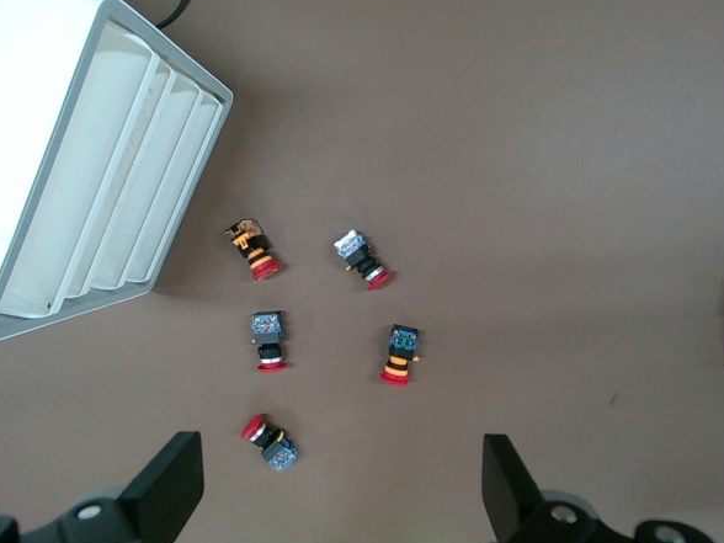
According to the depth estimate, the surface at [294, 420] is 66.5 cm from the camera.
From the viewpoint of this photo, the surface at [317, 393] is 66.0 cm away.
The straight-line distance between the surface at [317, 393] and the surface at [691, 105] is 61.9 cm.
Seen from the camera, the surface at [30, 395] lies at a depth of 67.5 cm.
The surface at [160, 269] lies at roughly 64.7 cm from the camera.
